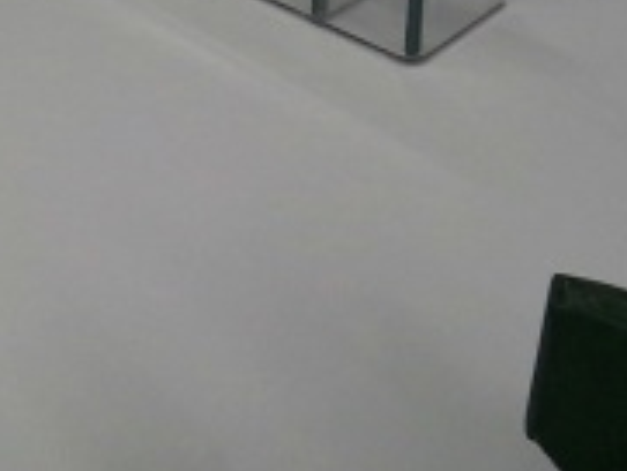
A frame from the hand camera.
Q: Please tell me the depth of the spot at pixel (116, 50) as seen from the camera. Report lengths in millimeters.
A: 278 mm
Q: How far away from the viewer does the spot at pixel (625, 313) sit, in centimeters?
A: 8.8 cm
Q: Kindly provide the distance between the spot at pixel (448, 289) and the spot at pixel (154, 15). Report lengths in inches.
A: 6.6 in
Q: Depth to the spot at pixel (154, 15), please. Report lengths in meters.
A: 0.296 m
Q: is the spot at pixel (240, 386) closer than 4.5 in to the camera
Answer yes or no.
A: No
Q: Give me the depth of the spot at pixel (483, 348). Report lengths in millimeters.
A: 191 mm
